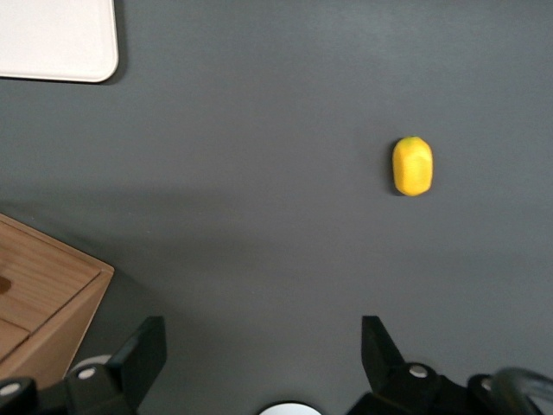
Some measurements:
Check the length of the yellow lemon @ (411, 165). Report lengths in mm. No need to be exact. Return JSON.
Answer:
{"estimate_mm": 80}
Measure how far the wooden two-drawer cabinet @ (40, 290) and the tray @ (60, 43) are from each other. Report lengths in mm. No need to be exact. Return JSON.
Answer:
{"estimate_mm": 313}
